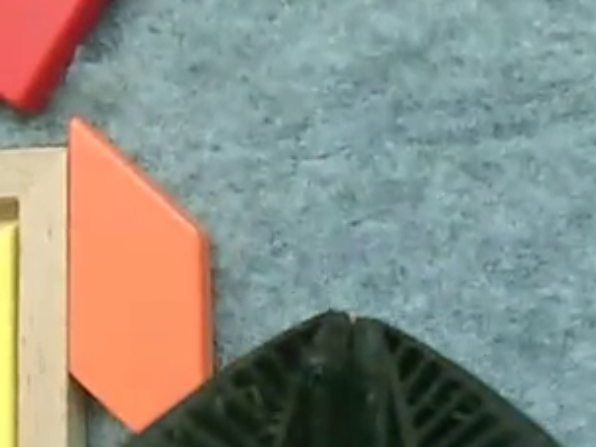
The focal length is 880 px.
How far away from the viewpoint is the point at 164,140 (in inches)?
7.23

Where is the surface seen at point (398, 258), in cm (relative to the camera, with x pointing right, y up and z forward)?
(2.0, -0.7, 17.4)

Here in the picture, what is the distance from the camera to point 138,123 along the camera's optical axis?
0.185 metres

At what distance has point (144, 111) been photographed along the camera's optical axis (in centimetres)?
18.5

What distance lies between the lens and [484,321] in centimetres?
17.0

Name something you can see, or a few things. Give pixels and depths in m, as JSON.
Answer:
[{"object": "orange parallelogram", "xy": [136, 278], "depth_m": 0.180}]

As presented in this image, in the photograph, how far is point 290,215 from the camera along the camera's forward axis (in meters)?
0.178

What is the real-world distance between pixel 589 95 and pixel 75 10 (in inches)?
4.10

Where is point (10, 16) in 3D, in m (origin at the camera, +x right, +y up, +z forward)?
(-0.057, 0.041, 0.184)

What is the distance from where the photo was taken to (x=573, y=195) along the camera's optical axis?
0.555ft

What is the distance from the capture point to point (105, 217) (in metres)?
0.183

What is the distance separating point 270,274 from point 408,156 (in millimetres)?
36

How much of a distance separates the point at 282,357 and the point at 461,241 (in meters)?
0.068

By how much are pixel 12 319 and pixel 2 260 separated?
0.039ft

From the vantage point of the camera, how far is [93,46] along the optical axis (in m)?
0.188
